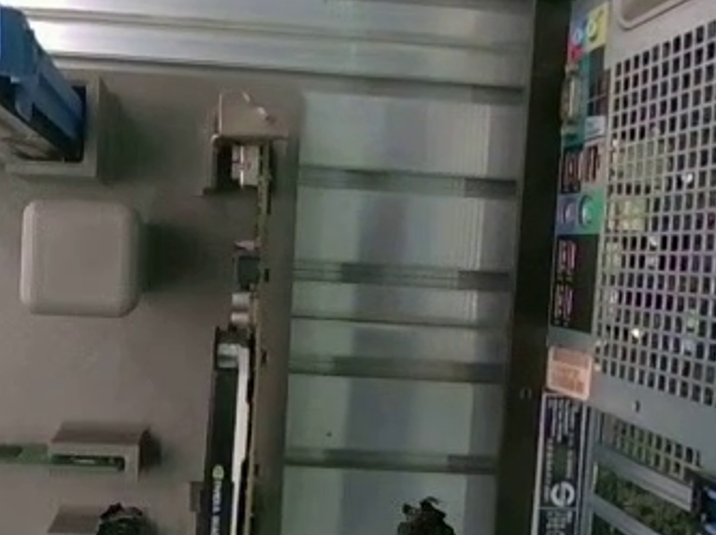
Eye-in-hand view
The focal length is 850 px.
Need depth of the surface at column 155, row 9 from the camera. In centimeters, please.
34.6 centimeters
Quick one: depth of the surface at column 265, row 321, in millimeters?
347 millimeters
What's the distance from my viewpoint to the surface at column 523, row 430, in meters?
0.361 meters
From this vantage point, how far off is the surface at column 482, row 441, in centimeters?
37.2 centimeters
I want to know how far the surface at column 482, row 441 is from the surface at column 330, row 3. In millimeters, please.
197 millimeters
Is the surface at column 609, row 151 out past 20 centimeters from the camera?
Yes
